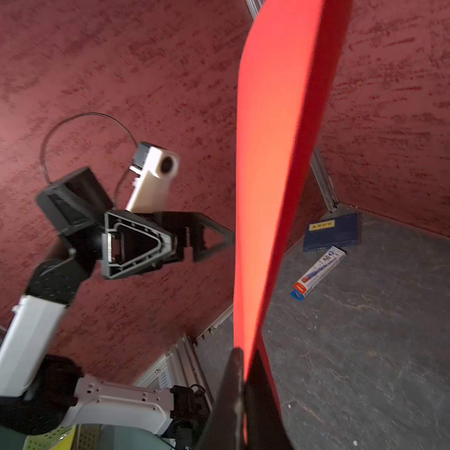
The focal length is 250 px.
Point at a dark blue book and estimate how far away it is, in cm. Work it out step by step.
Position in the image: (336, 231)
Endpoints: (304, 236), (359, 228)
Size in the image = √((359 − 304)² + (236 − 228)²) = 56 px
Real size ≈ 18.3 cm
Depth = focal length × real size ÷ size in the image = 250 × 18.3 ÷ 56 = 81.7 cm
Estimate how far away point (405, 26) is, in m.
0.456
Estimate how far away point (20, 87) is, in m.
0.531
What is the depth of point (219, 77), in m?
0.707
